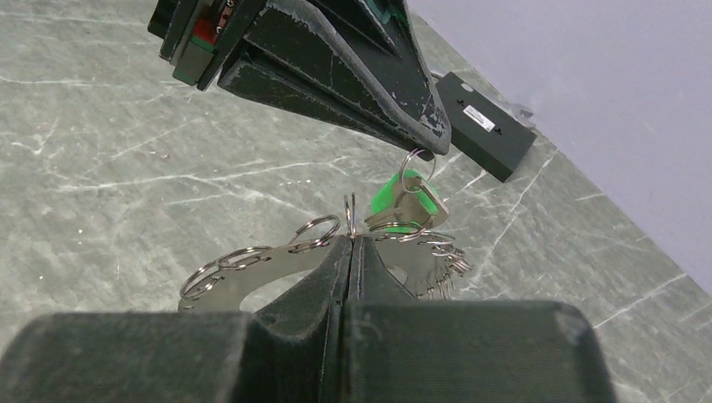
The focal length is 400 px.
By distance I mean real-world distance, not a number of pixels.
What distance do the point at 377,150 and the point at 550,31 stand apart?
315 mm

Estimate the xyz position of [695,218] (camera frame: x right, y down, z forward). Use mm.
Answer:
(451, 22, 513)

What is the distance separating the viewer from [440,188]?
0.494 m

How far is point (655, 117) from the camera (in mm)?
504

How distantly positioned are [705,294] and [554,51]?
1.294 feet

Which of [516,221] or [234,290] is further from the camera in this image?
[516,221]

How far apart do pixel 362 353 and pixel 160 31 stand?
127 millimetres

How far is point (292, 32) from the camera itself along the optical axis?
102 mm

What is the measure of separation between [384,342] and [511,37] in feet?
2.203

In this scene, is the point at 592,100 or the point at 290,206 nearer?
the point at 290,206

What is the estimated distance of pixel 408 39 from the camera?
0.458 ft

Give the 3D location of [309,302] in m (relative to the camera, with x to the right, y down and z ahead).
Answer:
(-0.010, 0.021, 0.085)

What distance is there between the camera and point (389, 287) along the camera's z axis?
0.307 ft

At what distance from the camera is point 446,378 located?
0.030 meters

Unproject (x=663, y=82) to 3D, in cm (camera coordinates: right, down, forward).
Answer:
(38.4, -14.9, 48.2)

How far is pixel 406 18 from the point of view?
0.137m

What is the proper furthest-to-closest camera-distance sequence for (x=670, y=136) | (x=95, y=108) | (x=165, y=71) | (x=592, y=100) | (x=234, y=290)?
1. (x=592, y=100)
2. (x=670, y=136)
3. (x=165, y=71)
4. (x=95, y=108)
5. (x=234, y=290)

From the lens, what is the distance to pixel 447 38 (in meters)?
0.681

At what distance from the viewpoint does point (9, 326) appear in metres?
0.301

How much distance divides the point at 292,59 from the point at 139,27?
48.6 centimetres

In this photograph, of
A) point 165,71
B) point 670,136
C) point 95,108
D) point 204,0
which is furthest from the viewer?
point 670,136

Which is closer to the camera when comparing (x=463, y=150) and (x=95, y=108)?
(x=95, y=108)

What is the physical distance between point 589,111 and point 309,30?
583mm
